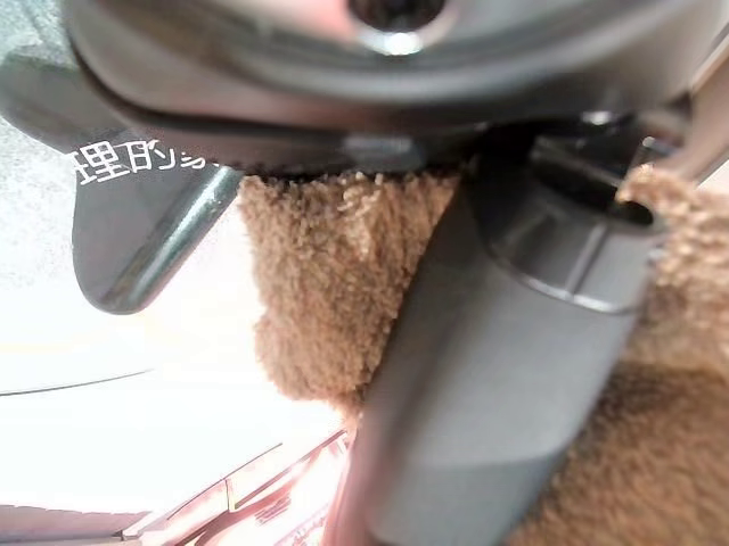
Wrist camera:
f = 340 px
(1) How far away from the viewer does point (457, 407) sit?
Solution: About 2.6 in.
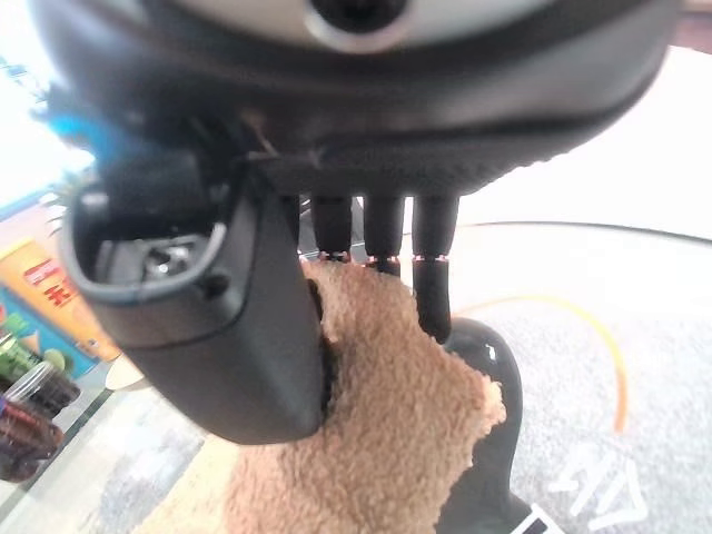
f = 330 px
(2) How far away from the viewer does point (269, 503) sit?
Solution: About 3.7 in.
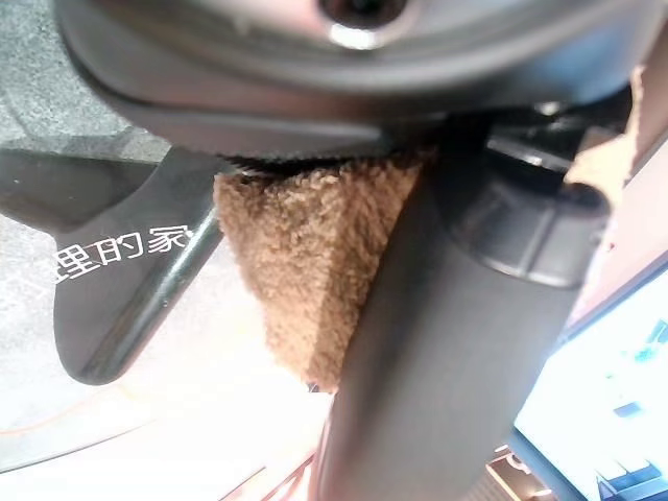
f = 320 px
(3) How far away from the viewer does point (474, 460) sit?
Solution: About 3.0 in.
